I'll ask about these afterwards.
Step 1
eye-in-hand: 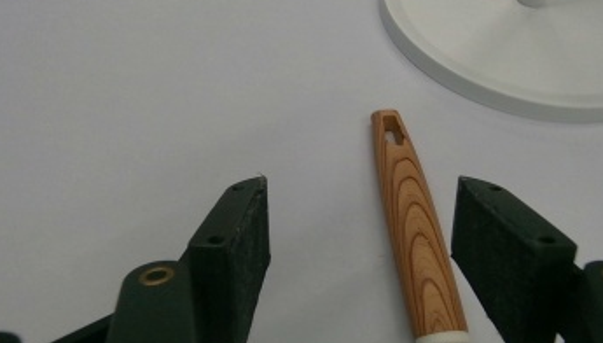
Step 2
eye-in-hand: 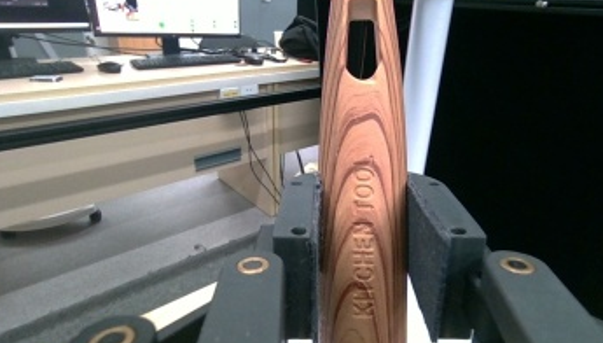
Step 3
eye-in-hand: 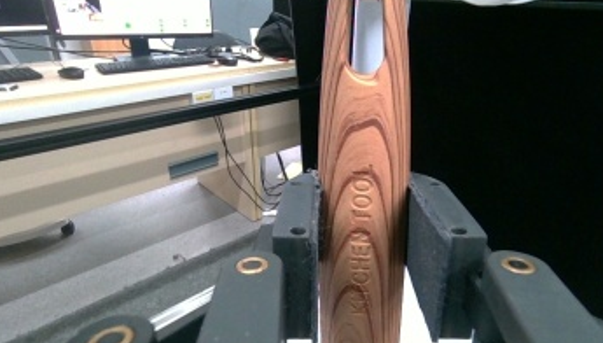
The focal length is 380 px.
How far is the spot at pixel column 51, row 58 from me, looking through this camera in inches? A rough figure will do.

70

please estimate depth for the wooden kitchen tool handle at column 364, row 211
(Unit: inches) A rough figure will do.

4

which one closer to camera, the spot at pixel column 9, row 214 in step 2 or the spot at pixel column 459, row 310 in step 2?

spot at pixel column 459, row 310 in step 2

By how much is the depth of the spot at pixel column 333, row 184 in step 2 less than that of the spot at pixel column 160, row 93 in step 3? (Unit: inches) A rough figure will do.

48

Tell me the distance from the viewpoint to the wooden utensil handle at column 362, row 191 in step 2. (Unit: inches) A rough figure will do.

4

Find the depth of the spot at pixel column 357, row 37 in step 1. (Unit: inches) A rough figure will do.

10

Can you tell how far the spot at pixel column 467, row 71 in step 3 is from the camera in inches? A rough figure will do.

42

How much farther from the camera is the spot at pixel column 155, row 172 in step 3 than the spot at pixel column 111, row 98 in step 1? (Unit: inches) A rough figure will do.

49

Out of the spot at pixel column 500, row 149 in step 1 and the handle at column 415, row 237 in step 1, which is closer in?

handle at column 415, row 237 in step 1

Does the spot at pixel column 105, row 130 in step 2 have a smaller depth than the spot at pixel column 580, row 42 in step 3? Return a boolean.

false

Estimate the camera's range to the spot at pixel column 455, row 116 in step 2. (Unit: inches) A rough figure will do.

48

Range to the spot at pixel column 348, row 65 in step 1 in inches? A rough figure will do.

9

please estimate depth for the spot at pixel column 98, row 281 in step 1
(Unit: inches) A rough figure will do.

7

